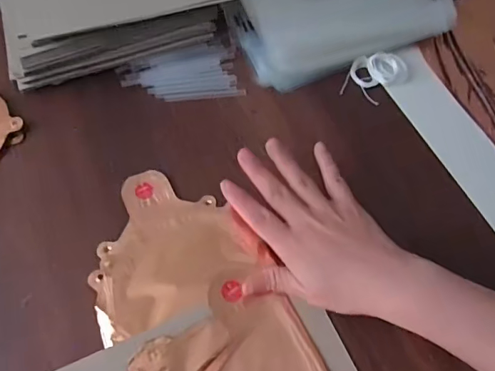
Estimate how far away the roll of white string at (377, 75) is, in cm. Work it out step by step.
Opposite edges: (345, 79), (407, 79)
Physical size ~ 6.3 cm
Apparent size = 407 - 345 = 62 px
Focal length ~ 450 px
Depth = focal length * physical size / apparent size = 450 * 6.3 / 62 = 45.7 cm
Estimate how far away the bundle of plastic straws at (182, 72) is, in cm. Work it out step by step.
Opposite edges: (119, 78), (231, 67)
Physical size ~ 11.3 cm
Apparent size = sqrt((231 - 119)**2 + (78 - 67)**2) = 113 px
Depth = focal length * physical size / apparent size = 450 * 11.3 / 113 = 45.0 cm
